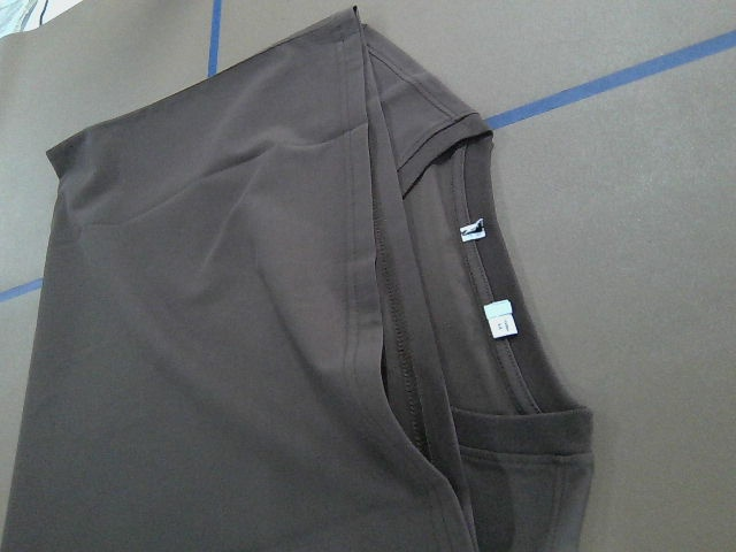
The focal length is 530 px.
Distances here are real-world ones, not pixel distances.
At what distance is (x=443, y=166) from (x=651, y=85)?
0.119 metres

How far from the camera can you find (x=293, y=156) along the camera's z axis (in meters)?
0.382

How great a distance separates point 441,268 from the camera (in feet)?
0.972

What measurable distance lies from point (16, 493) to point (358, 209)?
305mm

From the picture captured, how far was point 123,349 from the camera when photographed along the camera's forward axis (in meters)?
0.376

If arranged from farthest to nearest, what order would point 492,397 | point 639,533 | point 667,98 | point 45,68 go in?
point 45,68, point 667,98, point 492,397, point 639,533

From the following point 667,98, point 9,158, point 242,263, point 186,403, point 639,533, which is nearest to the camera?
point 639,533

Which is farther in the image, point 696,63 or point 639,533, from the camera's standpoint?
point 696,63

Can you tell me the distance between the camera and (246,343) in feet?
1.091

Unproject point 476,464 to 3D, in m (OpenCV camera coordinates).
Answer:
(0.050, 0.089, 0.249)

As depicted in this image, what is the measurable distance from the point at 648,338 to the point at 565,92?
15.1 centimetres

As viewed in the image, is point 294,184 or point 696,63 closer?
point 696,63

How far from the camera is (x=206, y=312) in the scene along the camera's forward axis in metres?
0.358

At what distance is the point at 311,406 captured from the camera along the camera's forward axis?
296 mm

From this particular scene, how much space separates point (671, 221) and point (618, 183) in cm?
3.3

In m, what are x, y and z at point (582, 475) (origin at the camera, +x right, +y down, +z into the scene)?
(0.091, 0.087, 0.228)

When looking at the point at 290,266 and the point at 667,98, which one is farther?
the point at 290,266

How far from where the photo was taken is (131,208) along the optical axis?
436 millimetres

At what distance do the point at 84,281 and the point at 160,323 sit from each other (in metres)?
0.099

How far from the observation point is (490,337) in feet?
0.881

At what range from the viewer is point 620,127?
11.23 inches

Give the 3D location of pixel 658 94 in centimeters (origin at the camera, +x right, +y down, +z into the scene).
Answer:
(15.4, -9.6, 28.3)

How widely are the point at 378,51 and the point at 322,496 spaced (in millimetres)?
302
